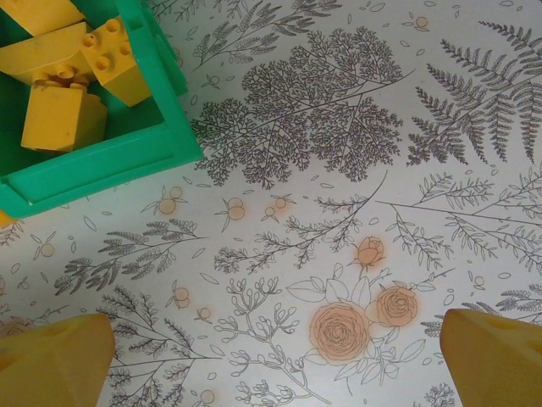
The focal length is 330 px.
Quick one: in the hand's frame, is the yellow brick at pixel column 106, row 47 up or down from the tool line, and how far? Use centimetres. The gripper's vertical error to the yellow brick at pixel column 106, row 47, expressed in its own frame, is 7.3 cm up.
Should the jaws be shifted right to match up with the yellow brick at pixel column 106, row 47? Nope.
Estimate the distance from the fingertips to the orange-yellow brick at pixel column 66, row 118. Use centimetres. Right now, the orange-yellow brick at pixel column 66, row 118 is 18.3 cm from the gripper tips.
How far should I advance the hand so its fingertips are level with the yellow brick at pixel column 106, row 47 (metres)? To be level with the yellow brick at pixel column 106, row 47, the gripper must still advance 0.142 m.
